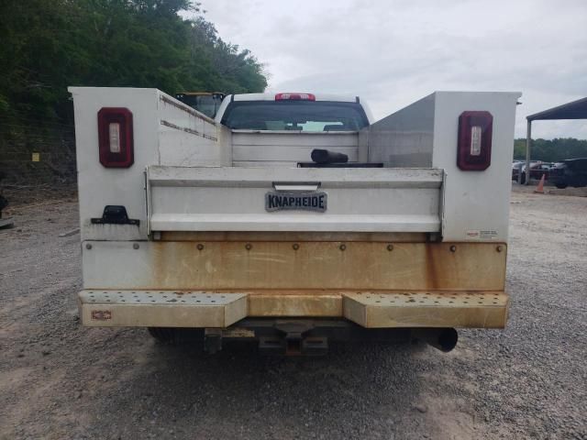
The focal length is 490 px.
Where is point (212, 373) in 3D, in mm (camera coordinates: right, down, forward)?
(-586, 1110, 3516)

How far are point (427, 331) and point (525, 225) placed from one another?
9.87 metres

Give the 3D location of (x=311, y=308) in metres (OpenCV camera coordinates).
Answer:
(0.10, 0.50, 2.75)

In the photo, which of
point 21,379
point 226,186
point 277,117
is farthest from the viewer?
point 277,117

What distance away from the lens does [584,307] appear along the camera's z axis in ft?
16.9

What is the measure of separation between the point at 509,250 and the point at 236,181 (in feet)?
22.6

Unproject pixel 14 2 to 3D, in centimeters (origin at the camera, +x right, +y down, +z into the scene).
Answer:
(-798, -622, 1390)

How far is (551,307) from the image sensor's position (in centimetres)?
515

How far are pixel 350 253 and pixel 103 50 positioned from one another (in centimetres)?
1903

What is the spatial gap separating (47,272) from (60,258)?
2.99 feet

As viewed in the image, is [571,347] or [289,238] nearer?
[289,238]

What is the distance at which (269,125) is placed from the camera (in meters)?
6.18

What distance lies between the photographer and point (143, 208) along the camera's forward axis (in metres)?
2.76

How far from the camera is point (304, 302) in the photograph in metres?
2.75

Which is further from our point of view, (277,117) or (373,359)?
(277,117)

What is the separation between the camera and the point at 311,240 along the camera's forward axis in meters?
2.81

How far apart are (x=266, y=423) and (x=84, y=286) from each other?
52.5 inches

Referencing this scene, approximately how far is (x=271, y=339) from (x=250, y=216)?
72 centimetres

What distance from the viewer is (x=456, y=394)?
129 inches

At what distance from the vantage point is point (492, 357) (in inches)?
152

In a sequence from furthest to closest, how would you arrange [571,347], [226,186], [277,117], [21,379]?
[277,117] → [571,347] → [21,379] → [226,186]

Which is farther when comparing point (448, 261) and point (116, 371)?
point (116, 371)

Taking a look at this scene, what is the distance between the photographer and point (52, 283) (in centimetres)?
582
